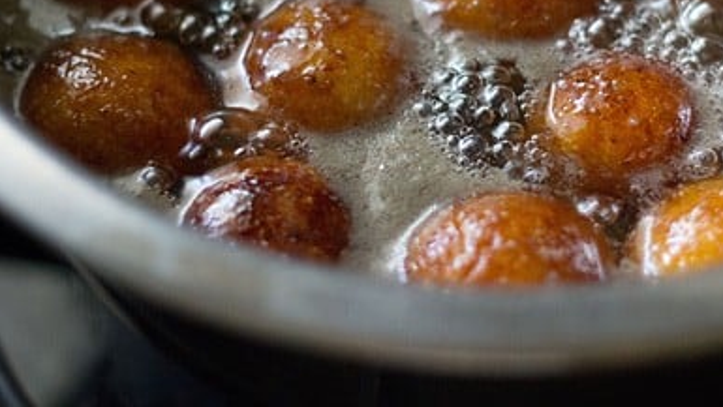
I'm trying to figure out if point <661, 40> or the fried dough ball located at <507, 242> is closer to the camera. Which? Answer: fried dough ball located at <507, 242>
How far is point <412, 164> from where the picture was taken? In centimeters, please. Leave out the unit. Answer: 41.7
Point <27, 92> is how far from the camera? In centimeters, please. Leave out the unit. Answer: 42.5
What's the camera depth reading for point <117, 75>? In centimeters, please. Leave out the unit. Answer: 41.7
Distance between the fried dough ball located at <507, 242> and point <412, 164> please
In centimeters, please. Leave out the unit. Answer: 4.0
